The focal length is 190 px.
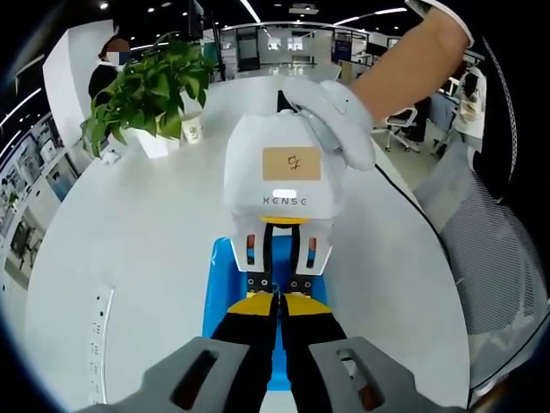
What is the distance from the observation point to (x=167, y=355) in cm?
15.5

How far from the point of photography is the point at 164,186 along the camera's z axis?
37.6 centimetres

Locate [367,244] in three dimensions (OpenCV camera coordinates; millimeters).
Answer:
(140, 57, 259)

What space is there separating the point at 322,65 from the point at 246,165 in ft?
4.540

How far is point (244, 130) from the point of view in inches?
3.84

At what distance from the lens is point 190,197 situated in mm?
347

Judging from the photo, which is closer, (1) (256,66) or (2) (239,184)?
(2) (239,184)

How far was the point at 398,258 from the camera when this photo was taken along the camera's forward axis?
0.237 metres

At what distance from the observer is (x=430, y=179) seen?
0.951ft

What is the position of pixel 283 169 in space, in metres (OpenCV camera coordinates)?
(0.004, -0.016, 0.080)

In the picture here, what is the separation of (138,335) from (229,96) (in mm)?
1048

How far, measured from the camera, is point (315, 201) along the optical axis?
8.1cm

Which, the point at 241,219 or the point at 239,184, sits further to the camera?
the point at 241,219

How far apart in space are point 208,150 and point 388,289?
1.613 ft

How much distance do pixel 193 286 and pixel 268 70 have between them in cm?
528.6

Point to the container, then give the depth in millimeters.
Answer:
[218,281], 197 millimeters

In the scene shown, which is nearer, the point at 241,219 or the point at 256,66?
the point at 241,219

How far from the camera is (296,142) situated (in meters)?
0.080
